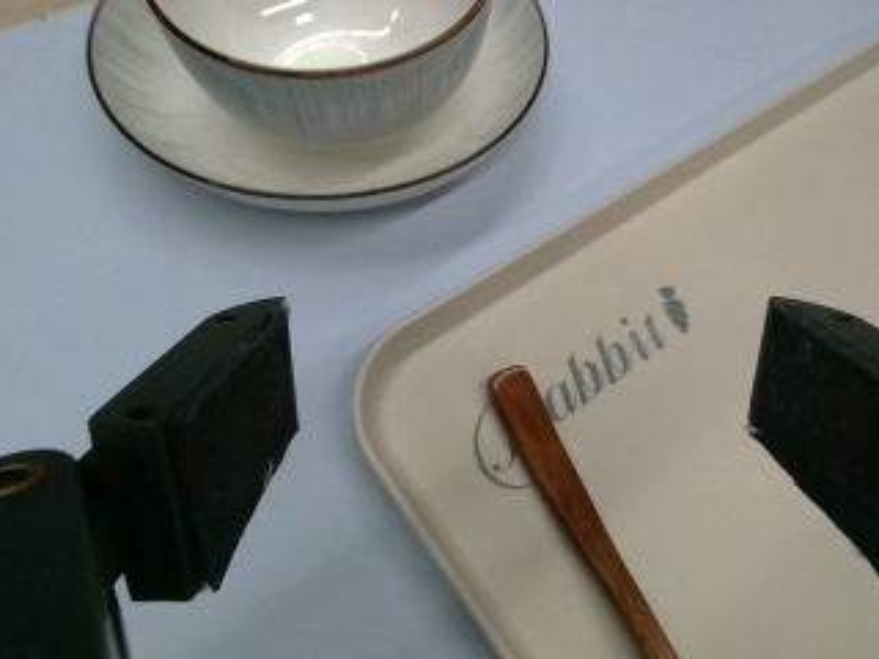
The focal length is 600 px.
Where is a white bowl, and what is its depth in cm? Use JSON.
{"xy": [295, 83], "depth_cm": 17.2}
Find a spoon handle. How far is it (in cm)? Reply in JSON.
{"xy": [515, 391], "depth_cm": 20.1}
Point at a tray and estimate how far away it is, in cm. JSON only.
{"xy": [869, 204], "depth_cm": 25.9}
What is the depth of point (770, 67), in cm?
29.7
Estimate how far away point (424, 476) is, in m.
0.19
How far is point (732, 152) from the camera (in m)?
0.26
